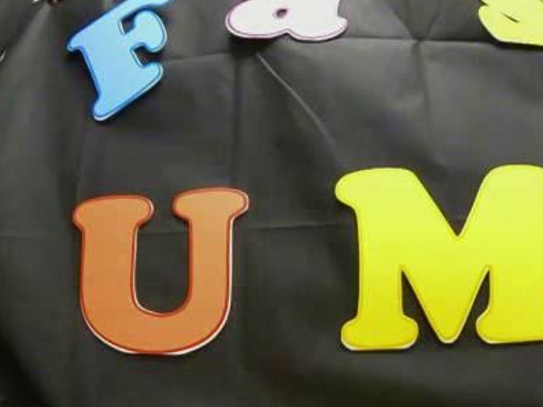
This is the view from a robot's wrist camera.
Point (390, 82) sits 667 millimetres from the camera.
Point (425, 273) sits 572 millimetres from the camera.
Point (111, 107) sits 766 millimetres from the camera.
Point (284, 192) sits 651 millimetres from the camera.
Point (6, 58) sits 806 millimetres from the camera.
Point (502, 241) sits 563 millimetres from the camera.
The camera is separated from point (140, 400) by 591 millimetres.
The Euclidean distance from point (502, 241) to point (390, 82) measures 331 millimetres.
